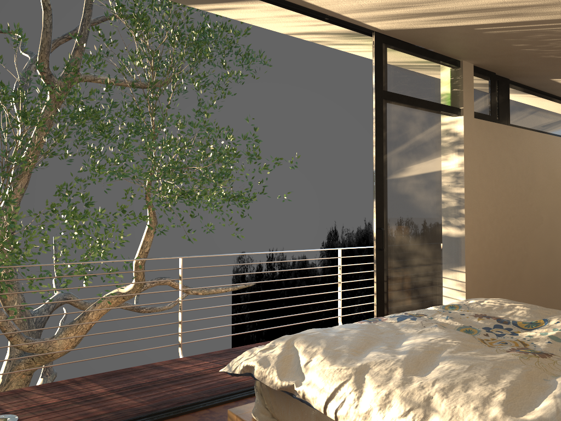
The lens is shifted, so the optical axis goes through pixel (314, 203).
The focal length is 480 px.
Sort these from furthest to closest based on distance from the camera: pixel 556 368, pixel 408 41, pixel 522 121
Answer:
pixel 522 121
pixel 408 41
pixel 556 368

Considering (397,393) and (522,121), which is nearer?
(397,393)

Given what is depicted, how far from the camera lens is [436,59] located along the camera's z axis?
4123mm

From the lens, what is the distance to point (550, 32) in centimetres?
326

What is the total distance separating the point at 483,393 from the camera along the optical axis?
1.33m

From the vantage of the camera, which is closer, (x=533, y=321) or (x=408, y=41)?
(x=533, y=321)

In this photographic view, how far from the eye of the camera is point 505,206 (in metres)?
4.69

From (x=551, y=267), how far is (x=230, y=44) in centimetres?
522

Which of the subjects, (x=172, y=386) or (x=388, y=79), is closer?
(x=172, y=386)

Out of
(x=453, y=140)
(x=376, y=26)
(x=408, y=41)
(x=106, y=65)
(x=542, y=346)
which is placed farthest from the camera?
(x=106, y=65)

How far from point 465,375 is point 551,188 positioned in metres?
4.45

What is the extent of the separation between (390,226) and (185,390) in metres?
1.84

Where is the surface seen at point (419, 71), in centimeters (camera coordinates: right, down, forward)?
(87, -108, 399)

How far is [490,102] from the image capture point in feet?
15.2

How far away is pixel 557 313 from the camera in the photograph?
247 centimetres

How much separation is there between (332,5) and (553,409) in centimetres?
269

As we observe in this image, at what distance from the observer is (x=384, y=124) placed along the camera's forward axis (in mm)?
3709

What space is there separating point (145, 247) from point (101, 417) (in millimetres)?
6304

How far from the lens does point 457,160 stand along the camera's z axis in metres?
4.28

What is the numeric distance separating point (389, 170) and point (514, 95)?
2172 mm

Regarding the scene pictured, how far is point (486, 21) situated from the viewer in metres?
3.17

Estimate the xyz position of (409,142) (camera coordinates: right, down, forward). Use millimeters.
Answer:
(763, -489, 3884)

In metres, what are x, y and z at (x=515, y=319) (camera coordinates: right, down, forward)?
(1.00, 0.57, 2.39)
